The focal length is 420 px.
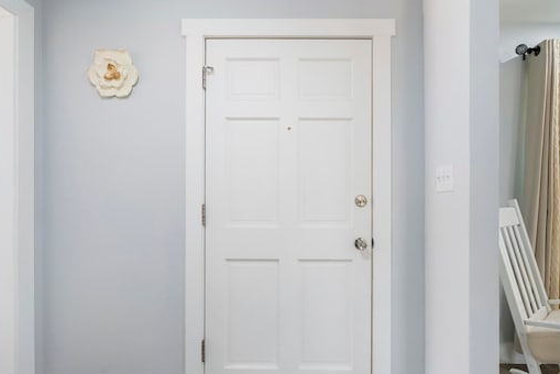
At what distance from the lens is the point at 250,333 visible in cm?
220

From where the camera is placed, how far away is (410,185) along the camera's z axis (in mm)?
2159

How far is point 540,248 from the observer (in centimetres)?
261

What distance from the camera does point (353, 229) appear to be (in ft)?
7.15

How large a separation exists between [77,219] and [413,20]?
6.70 feet

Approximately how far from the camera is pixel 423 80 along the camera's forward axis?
85.5 inches

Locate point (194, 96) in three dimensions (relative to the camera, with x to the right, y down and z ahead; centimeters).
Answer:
(-44, -47, 221)

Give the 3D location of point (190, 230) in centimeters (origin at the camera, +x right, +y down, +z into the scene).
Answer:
(-46, 23, 219)

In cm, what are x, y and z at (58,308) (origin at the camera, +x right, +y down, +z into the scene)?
(-117, 64, 223)

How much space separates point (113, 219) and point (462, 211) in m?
1.71

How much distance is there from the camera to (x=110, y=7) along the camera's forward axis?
226 cm

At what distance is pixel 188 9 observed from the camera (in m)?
2.23

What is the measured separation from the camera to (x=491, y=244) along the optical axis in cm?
156

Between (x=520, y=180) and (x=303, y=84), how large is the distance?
171 cm

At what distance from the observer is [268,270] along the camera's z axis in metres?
2.20

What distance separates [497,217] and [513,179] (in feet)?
4.91

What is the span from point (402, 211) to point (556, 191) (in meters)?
1.20

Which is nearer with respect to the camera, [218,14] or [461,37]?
[461,37]

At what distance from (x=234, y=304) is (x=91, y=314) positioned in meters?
0.75

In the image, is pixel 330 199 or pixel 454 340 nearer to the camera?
pixel 454 340
